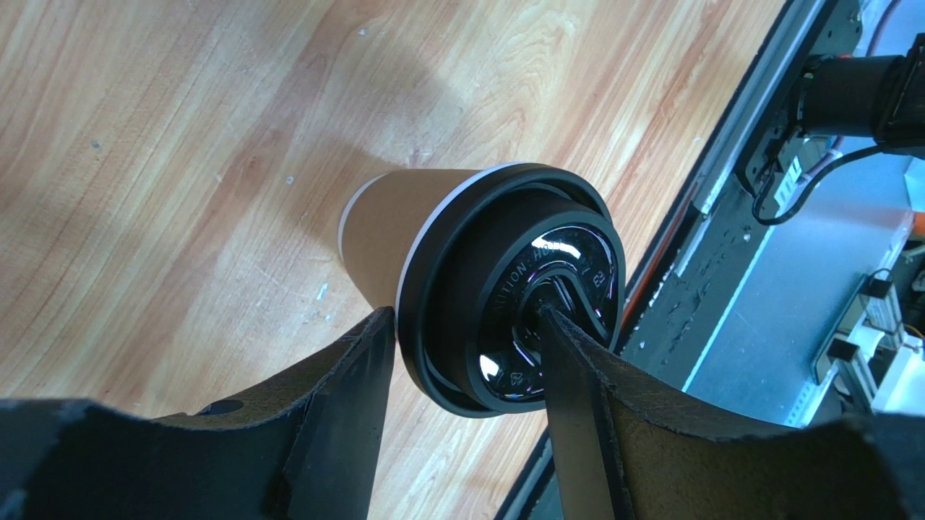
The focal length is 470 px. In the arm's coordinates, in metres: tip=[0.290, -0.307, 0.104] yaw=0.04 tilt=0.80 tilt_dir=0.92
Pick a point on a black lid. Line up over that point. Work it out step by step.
Black lid: pixel (495, 271)
Going straight down, the gripper lands at: (466, 324)
Offset right in the picture ≈ -0.003 m
Offset up in the picture ≈ 0.022 m
Picture right, in the arm's axes = (cos(yaw), sin(yaw)) = (cos(0.04), sin(0.04)) = (0.999, 0.040)
Picture up, in the arm's axes = (-sin(yaw), cos(yaw)) = (-0.040, 0.999)
Move = offset right · picture right + offset up · picture up = -0.003 · (0.999, 0.040) + 0.022 · (-0.040, 0.999) = (-0.004, 0.022) m
Target = tip + move = (0.290, -0.307) + (-0.004, 0.022) = (0.286, -0.285) m
Distance to move = √((-0.004)² + 0.022²) = 0.022 m
Lined up before the move (within 0.02 m)? 0.022 ≥ 0.02, so no
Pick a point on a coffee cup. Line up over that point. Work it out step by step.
Coffee cup: pixel (381, 232)
Going straight down, the gripper lands at: (466, 324)
Offset right in the picture ≈ -0.013 m
Offset up in the picture ≈ 0.025 m
Picture right, in the arm's axes = (cos(yaw), sin(yaw)) = (cos(0.04), sin(0.04)) = (0.999, 0.040)
Picture up, in the arm's axes = (-sin(yaw), cos(yaw)) = (-0.040, 0.999)
Move = offset right · picture right + offset up · picture up = -0.013 · (0.999, 0.040) + 0.025 · (-0.040, 0.999) = (-0.014, 0.024) m
Target = tip + move = (0.290, -0.307) + (-0.014, 0.024) = (0.276, -0.283) m
Distance to move = √((-0.014)² + 0.024²) = 0.028 m
Lined up before the move (within 0.02 m)? 0.028 ≥ 0.02, so no
